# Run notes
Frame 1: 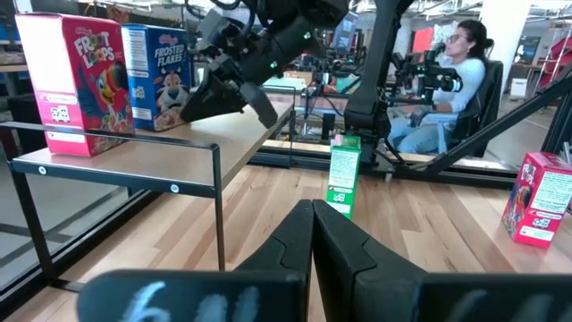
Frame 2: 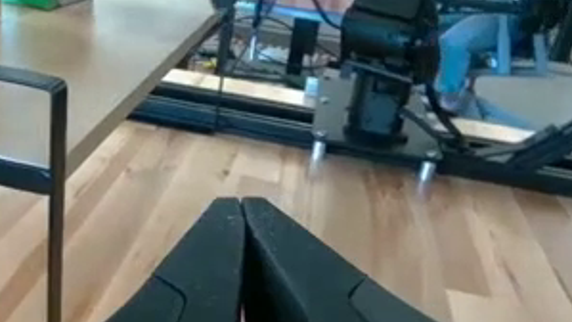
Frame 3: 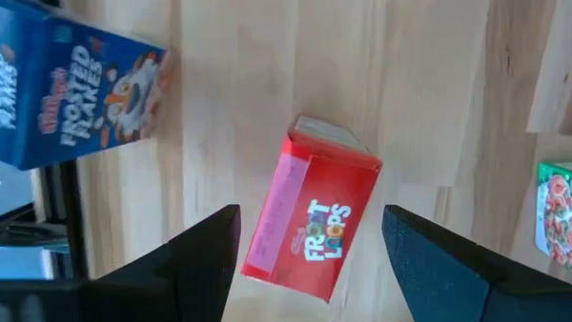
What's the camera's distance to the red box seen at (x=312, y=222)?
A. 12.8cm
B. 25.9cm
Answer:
A.
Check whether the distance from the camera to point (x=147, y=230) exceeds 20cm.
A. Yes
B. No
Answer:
A.
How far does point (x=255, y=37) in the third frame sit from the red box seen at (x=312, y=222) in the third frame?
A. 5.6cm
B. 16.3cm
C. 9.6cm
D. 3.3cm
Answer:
B.
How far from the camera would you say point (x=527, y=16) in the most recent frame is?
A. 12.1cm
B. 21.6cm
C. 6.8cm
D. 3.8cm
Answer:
B.
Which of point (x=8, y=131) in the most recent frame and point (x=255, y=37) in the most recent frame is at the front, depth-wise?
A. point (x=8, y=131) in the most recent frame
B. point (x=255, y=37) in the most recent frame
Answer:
A.
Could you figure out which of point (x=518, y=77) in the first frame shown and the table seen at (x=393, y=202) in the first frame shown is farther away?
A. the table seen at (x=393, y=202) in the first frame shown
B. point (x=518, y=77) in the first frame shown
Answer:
B.
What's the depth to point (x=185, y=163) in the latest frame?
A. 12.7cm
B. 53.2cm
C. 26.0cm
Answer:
C.
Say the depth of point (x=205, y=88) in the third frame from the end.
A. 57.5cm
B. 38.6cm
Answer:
B.
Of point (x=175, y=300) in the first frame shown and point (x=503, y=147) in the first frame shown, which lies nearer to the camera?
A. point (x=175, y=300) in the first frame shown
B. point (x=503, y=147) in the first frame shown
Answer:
A.
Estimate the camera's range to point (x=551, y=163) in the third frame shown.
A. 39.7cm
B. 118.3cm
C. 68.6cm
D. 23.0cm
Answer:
D.
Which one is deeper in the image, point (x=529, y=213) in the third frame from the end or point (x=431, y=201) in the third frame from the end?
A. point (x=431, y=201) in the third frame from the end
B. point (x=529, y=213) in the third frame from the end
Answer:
A.
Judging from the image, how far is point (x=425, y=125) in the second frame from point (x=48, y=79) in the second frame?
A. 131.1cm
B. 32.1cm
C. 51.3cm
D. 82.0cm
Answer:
C.
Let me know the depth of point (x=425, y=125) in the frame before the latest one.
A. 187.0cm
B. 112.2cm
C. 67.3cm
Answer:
C.
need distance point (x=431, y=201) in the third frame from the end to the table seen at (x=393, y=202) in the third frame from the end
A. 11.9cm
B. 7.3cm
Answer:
B.
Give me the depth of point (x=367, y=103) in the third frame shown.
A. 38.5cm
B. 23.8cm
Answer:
B.
